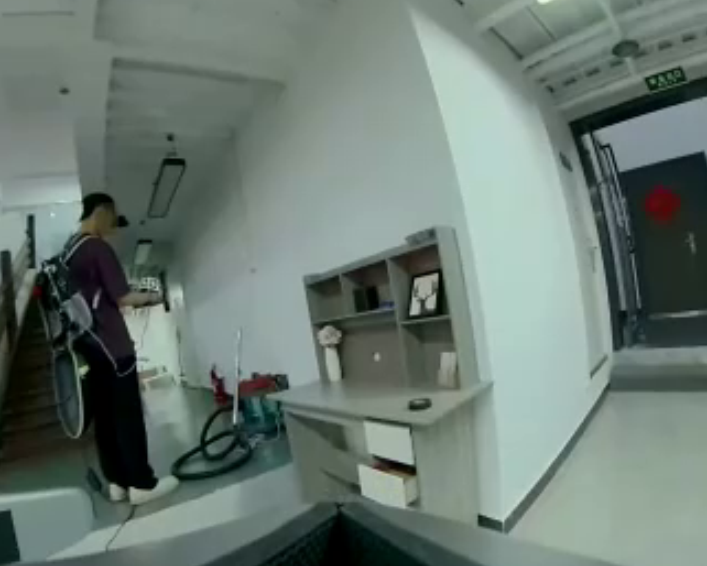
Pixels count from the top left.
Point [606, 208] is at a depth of 314.2 centimeters.
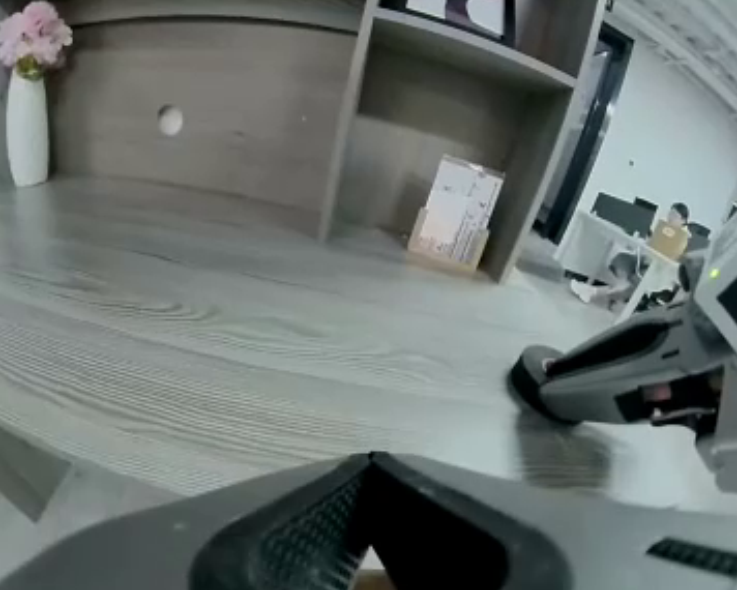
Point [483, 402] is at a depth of 20.5 centimeters.
